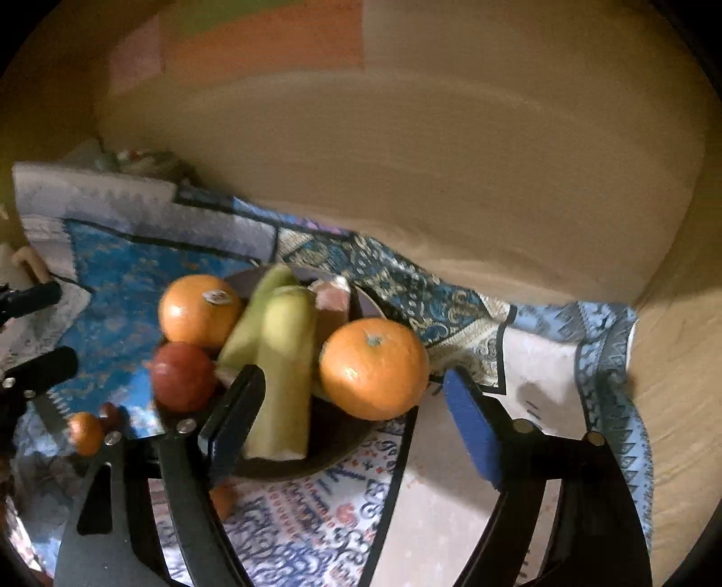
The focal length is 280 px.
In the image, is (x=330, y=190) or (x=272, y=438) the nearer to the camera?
(x=272, y=438)

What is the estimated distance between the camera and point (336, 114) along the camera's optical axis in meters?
0.19

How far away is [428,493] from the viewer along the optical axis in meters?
0.14

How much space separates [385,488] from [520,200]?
23.3 centimetres

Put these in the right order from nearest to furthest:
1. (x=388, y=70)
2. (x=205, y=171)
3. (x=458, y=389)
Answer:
(x=458, y=389) < (x=388, y=70) < (x=205, y=171)

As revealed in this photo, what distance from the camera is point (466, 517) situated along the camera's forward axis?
0.422ft

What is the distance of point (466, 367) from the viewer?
0.719 ft

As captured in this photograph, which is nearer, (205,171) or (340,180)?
(340,180)

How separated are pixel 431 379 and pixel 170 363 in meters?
0.19

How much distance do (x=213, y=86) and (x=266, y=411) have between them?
0.29 metres

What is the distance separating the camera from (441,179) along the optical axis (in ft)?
0.66

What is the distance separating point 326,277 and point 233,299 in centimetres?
9.0

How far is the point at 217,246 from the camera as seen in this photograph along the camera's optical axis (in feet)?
0.89

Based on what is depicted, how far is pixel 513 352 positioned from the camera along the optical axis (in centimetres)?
22.8

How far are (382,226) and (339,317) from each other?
9.6 cm

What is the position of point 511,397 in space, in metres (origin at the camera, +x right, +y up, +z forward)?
(0.131, -0.081, 0.193)

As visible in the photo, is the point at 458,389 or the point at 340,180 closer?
the point at 458,389

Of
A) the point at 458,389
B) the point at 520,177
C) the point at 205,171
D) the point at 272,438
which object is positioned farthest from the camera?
the point at 205,171

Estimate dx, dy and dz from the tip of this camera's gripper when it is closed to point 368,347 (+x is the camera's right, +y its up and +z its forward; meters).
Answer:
(0.007, 0.011, 0.020)

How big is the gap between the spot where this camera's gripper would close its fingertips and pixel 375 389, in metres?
0.02

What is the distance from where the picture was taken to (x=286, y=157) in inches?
9.10

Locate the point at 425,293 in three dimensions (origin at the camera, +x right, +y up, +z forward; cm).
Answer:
(6.6, 0.5, 24.7)

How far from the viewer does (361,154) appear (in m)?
0.21

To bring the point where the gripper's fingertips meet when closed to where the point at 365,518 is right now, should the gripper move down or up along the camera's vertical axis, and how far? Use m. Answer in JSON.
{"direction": "down", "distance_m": 0.100}

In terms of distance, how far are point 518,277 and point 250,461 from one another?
0.27 meters

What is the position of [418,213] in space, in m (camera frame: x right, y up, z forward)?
(0.057, 0.074, 0.229)

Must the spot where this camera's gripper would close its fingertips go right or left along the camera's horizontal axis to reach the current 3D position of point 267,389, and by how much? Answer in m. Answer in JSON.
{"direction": "left", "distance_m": 0.048}
